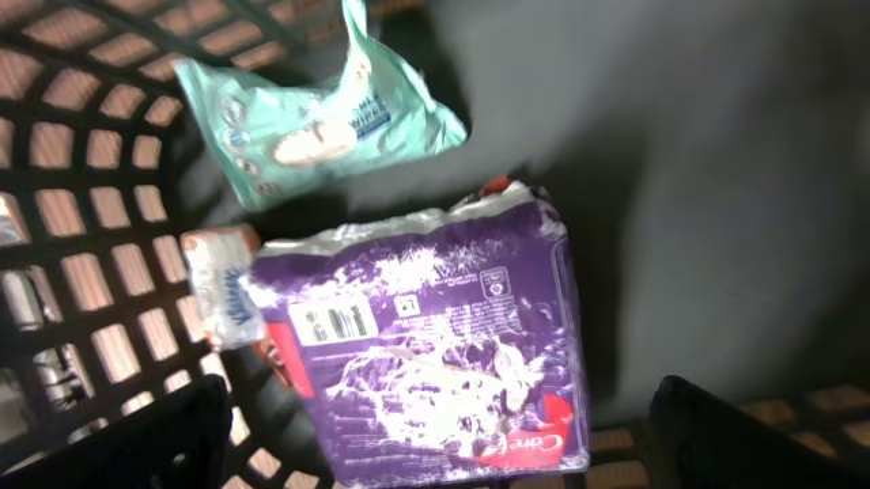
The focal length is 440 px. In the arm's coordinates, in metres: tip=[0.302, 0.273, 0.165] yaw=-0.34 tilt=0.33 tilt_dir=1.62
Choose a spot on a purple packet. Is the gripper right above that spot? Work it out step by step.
Purple packet: at (418, 304)
Spot straight below the gripper: (461, 307)
Gap right in the picture ~ -0.017 m
Gap up in the picture ~ 0.000 m
Picture right, in the arm's axes = (cos(yaw), sin(yaw)) = (cos(-0.34), sin(-0.34)) = (0.943, -0.333)
Picture up, in the arm's axes = (-sin(yaw), cos(yaw)) = (0.333, 0.943)
Move = gap right * picture right + gap up * picture up = -0.017 * (0.943, -0.333) + 0.000 * (0.333, 0.943) = (-0.016, 0.006) m
Goal = tip + move = (0.302, 0.273) + (-0.016, 0.006) = (0.286, 0.279) m
Distance to move = sqrt((-0.016)**2 + 0.006**2) = 0.017 m
Lined up (within 0.02 m)? 0.017 < 0.02, so yes
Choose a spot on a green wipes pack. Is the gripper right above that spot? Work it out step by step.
Green wipes pack: at (294, 137)
Spot straight below the gripper: (461, 307)
Gap right in the picture ~ -0.082 m
Gap up in the picture ~ 0.066 m
Picture right, in the arm's axes = (cos(yaw), sin(yaw)) = (cos(-0.34), sin(-0.34)) = (0.943, -0.333)
Picture up, in the arm's axes = (-sin(yaw), cos(yaw)) = (0.333, 0.943)
Move = gap right * picture right + gap up * picture up = -0.082 * (0.943, -0.333) + 0.066 * (0.333, 0.943) = (-0.055, 0.090) m
Goal = tip + move = (0.302, 0.273) + (-0.055, 0.090) = (0.247, 0.363) m
Distance to move = sqrt((-0.055)**2 + 0.090**2) = 0.105 m
Lined up (within 0.02 m)? 0.105 >= 0.02, so no
